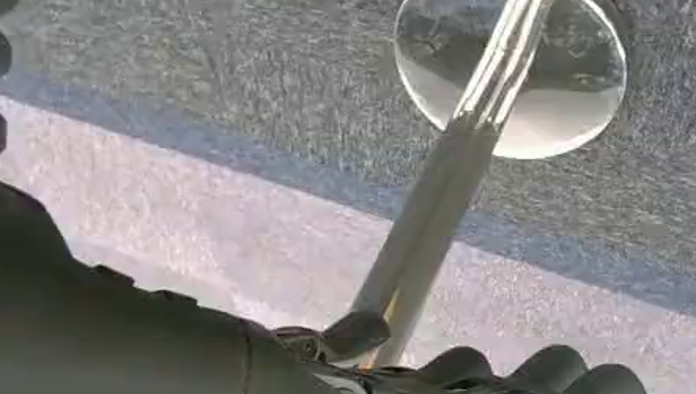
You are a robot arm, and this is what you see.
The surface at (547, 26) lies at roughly 0.658 meters from the camera.
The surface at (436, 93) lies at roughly 0.790 meters from the camera.
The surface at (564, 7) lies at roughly 0.636 meters from the camera.
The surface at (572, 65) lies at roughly 0.682 meters from the camera.
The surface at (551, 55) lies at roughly 0.684 meters from the camera.
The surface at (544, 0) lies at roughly 0.630 meters from the camera.
